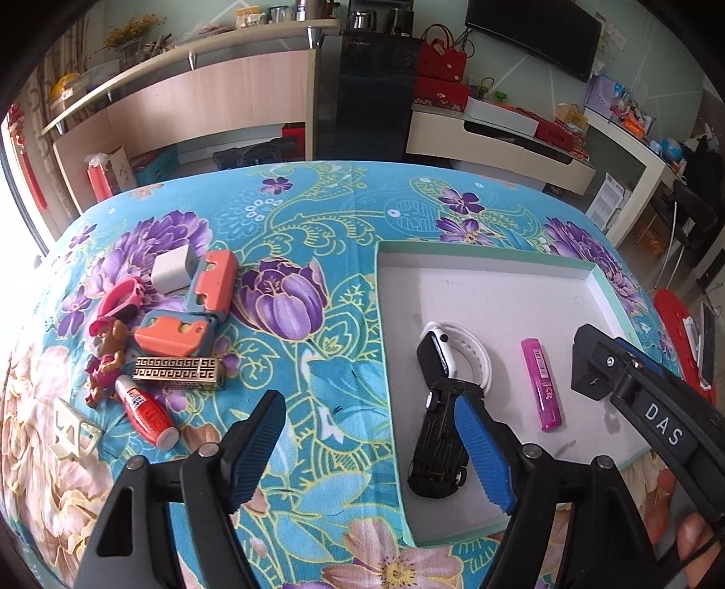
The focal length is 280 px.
Query: For this image, determine the depth of the point at (297, 184).
Result: 12.9 inches
Query: How far away does the point at (220, 533) sit from the point where this was shot?
Result: 1.6 inches
Query: depth of the point at (233, 388)
Result: 7.1 inches
Query: Taking depth into account, what's the distance between the point at (297, 184) and the point at (220, 533)?
Result: 14.5 inches
Query: What is the distance between the camera and the point at (245, 363)?
Result: 7.6 inches
Query: What's the length of the vector from the point at (210, 159) to the point at (406, 268)?
Result: 65.7 inches
Query: Between the point at (424, 83) and the point at (245, 363), what's the distance?
Result: 58.6 inches
